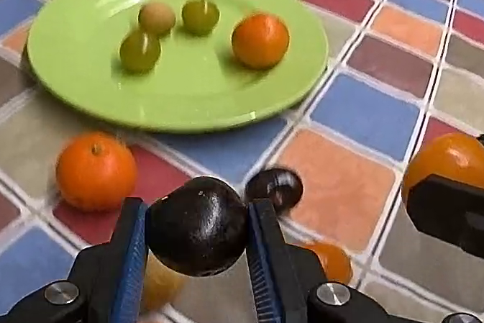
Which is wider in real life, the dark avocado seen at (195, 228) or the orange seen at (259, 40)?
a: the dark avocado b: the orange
b
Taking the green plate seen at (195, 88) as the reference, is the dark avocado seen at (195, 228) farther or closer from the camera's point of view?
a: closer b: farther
a
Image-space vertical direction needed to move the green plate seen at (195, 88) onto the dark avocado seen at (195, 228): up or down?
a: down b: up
a
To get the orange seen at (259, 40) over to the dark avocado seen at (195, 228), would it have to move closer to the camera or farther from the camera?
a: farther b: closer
b
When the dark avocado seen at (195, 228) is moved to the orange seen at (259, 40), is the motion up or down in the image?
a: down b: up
b
